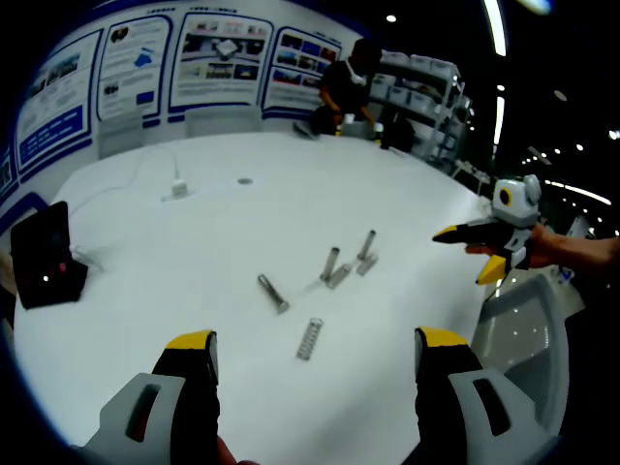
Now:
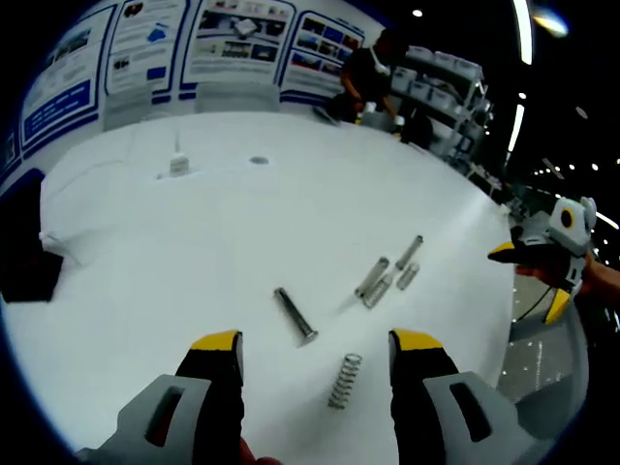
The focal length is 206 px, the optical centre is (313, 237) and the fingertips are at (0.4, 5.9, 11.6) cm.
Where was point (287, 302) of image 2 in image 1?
[267, 284]
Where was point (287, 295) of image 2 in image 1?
[267, 279]
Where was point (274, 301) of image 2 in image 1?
[257, 285]
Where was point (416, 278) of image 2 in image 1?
[375, 265]
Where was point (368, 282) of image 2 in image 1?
[328, 269]
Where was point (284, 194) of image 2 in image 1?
[266, 207]
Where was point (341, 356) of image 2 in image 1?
[307, 321]
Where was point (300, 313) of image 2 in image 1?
[276, 291]
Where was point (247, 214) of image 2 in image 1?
[237, 225]
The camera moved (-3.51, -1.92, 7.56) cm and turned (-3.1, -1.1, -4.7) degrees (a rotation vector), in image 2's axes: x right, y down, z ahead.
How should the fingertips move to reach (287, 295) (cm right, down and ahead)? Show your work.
Match in image 1: (267, 279)
Lens distortion: small
Without the rotation = (267, 279) rotated by (3.1, 1.1, 4.7) degrees = (269, 264)
Disparity in y = 264 − 295 = -31 px
Pixels from centre = 264 − 237 = 27 px
Depth = (focal length × move down − pixels from centre × move ahead) ÷ disparity = (206 × (-1.92) − 27 × 7.56) ÷ (-31) = (-395.52 − 204.12) ÷ (-31) = -599.64 ÷ (-31) = 19.3 cm
Right of the camera ≈ -2.5 cm
Down from the camera ≈ 5.7 cm
Offset = (right, down, depth) − fingertips = (-2.5, 5.7, 19.3) − (0.4, 5.9, 11.6) = (-2.9, -0.2, 7.7) cm
Is that point where the fingertips would close? no
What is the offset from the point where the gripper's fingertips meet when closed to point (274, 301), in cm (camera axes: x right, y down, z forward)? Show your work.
Match in image 1: (257, 285)
Lens distortion: small
Without the rotation = (257, 285) rotated by (3.1, 1.1, 4.7) degrees = (259, 269)
Disparity in y = 269 − 301 = -32 px
Pixels from centre = 269 − 237 = 32 px
Depth = (focal length × move down − pixels from centre × move ahead) ÷ disparity = (206 × (-1.92) − 32 × 7.56) ÷ (-32) = (-395.52 − 241.92) ÷ (-32) = -637.44 ÷ (-32) = 19.9 cm
Right of the camera ≈ -3.9 cm
Down from the camera ≈ 6.5 cm
Offset = (right, down, depth) − fingertips = (-3.9, 6.5, 19.9) − (0.4, 5.9, 11.6) = (-4.3, 0.6, 8.3) cm
Is that point where the fingertips would close? no
